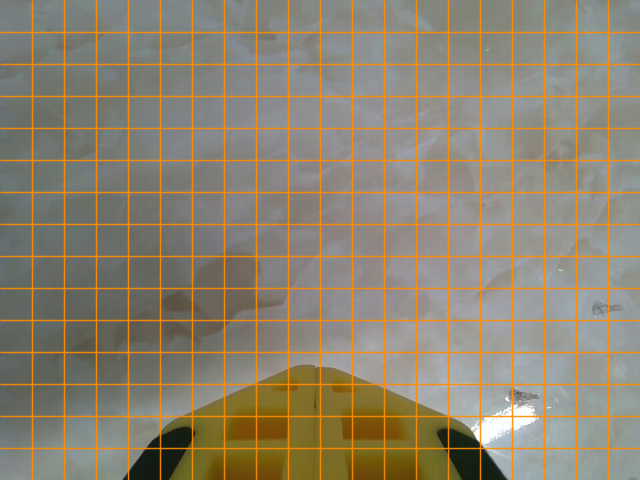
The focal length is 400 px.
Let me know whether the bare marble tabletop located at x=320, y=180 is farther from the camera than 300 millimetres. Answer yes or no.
no

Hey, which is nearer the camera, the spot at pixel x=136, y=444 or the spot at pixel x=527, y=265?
The spot at pixel x=136, y=444 is closer to the camera.

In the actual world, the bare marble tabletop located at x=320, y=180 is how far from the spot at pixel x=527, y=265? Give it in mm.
About 95 millimetres.

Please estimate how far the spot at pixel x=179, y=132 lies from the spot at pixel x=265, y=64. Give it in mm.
Approximately 46 millimetres.

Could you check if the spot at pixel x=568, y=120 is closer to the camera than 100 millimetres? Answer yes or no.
no

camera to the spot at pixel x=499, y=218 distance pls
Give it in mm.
Close to 167 millimetres.

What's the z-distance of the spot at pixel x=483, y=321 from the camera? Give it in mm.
It's about 161 millimetres away.

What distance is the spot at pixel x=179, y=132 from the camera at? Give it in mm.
Depth: 157 millimetres.

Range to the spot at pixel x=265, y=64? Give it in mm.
Somewhere near 164 millimetres.

